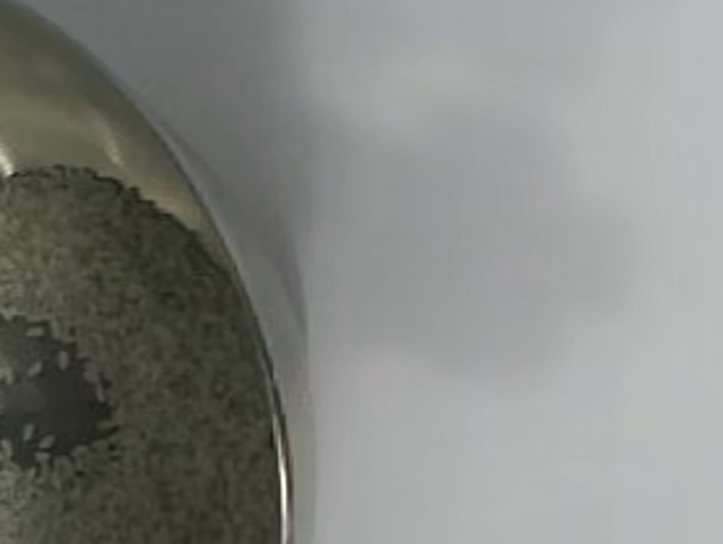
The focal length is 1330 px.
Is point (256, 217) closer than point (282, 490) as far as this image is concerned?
No

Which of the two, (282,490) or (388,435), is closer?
(282,490)

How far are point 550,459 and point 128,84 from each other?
128 mm

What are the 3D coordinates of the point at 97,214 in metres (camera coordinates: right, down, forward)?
(-0.060, -0.013, 0.299)

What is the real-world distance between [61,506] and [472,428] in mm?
97

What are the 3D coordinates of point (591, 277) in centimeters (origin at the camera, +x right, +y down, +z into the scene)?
(4.7, 0.1, 27.8)

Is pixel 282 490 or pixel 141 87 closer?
pixel 282 490

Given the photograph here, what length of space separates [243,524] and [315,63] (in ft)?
0.336

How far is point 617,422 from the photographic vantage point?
274 mm

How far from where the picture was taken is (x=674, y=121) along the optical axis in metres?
0.276

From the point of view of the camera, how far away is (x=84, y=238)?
0.301 meters

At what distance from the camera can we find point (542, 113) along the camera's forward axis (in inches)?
11.13

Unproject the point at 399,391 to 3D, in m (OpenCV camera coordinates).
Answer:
(0.008, 0.026, 0.287)

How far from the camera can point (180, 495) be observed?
0.293 metres

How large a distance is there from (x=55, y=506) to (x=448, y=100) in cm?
12.8

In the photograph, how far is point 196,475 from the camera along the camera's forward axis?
292 mm

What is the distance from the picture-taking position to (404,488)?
285mm

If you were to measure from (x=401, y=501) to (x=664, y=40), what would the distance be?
109mm

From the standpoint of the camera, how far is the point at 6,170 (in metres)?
0.302

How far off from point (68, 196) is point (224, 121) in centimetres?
4.0

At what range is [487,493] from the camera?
280mm
